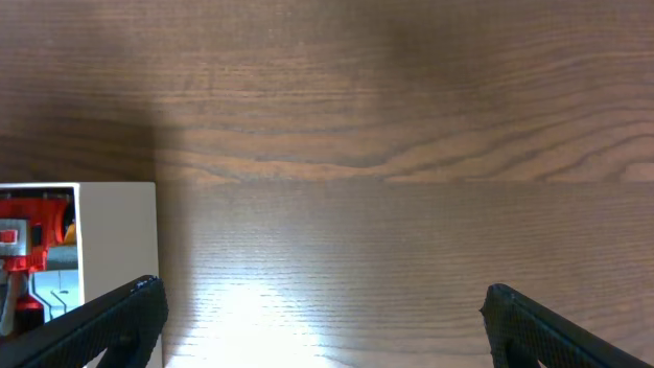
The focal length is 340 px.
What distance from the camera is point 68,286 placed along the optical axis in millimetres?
253

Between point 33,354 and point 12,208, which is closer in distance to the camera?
point 33,354

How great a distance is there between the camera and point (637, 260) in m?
0.322

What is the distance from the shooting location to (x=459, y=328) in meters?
0.325

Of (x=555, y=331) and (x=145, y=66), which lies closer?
(x=555, y=331)

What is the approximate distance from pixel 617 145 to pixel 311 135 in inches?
11.49

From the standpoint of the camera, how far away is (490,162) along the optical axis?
0.325 metres

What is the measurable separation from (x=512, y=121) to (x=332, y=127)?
17.2 centimetres

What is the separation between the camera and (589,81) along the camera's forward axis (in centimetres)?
32.4

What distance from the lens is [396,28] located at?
0.327m

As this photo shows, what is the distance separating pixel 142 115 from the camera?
329 millimetres

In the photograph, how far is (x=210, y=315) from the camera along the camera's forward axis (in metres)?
0.328

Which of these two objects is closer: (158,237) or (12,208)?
(12,208)

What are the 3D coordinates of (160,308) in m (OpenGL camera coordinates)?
(-0.048, -0.036, -0.096)

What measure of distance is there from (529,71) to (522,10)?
59mm

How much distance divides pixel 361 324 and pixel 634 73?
1.159 feet

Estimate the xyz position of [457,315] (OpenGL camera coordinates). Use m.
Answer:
(0.124, -0.125, -0.325)

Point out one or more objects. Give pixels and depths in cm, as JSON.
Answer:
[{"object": "container", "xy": [117, 258], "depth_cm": 25.4}]
